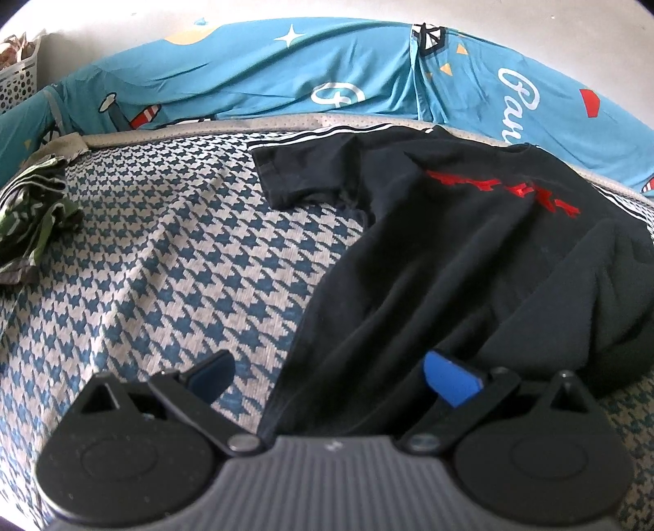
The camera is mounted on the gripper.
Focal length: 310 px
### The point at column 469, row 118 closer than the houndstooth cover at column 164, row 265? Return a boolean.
False

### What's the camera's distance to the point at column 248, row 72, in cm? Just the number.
35.5

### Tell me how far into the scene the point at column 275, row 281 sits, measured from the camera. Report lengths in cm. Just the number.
21.1

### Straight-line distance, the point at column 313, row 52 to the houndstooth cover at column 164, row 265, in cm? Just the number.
35.1

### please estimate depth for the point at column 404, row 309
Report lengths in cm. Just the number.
18.3

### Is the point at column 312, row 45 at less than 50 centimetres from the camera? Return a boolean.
True

